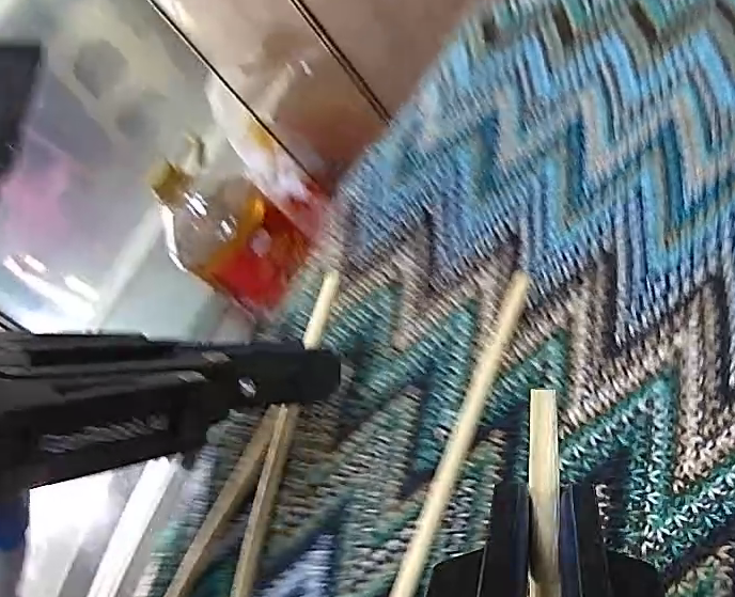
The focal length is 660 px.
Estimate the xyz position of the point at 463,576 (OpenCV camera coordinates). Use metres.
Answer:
(0.013, 0.040, 0.090)

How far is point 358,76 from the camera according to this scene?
1.990ft

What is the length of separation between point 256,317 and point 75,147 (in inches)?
54.06

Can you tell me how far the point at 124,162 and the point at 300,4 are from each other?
5.597 feet

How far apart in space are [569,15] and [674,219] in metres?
0.153

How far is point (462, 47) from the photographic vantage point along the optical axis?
0.331 metres

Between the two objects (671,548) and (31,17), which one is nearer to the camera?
(671,548)

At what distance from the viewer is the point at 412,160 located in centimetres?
29.3

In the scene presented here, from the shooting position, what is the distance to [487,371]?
21.9cm

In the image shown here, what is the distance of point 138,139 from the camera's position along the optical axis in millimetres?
2078

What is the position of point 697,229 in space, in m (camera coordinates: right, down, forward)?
(0.108, -0.024, 0.199)

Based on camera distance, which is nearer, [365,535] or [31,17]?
[365,535]

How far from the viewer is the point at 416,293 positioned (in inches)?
10.16

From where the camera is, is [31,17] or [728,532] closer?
[728,532]

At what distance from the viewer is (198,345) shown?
0.728ft

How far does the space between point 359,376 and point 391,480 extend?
0.047 m

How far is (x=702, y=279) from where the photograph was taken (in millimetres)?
189
